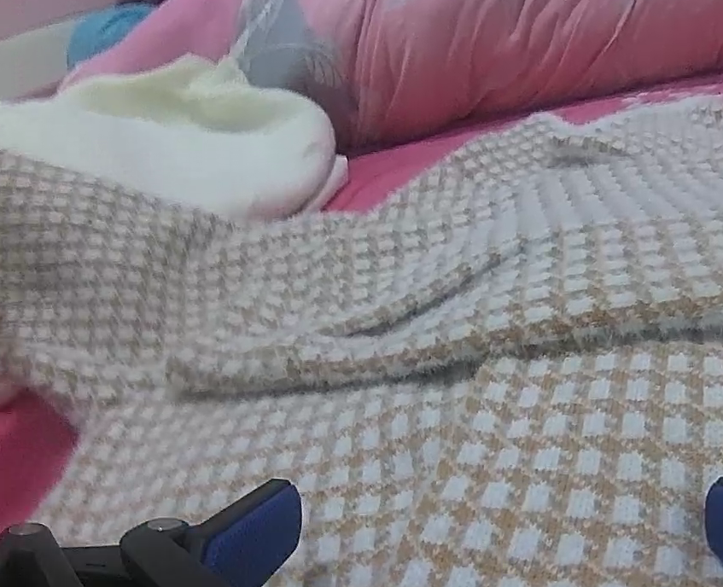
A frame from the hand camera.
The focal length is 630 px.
<question>Depth reading at point <560, 142>?
[1] 1592 millimeters
[2] 193 millimeters
[3] 788 millimeters
[4] 390 millimeters</question>
<answer>4</answer>
<question>Depth reading at point <30, 480>?
[1] 286 millimeters
[2] 403 millimeters
[3] 144 millimeters
[4] 203 millimeters</question>
<answer>1</answer>
<question>Depth reading at point <505, 508>?
[1] 148 millimeters
[2] 309 millimeters</question>
<answer>1</answer>
<question>Depth reading at point <633, 123>?
[1] 381 millimeters
[2] 213 millimeters</question>
<answer>1</answer>
<question>Depth reading at point <160, 182>?
[1] 115 millimeters
[2] 57 millimeters
[3] 230 millimeters
[4] 462 millimeters</question>
<answer>4</answer>
<question>Depth reading at point <40, 40>?
[1] 1396 millimeters
[2] 670 millimeters</question>
<answer>1</answer>
<question>What's the z-distance of point <175, 188> from the camera?
[1] 262 millimeters
[2] 151 millimeters
[3] 456 millimeters</question>
<answer>3</answer>
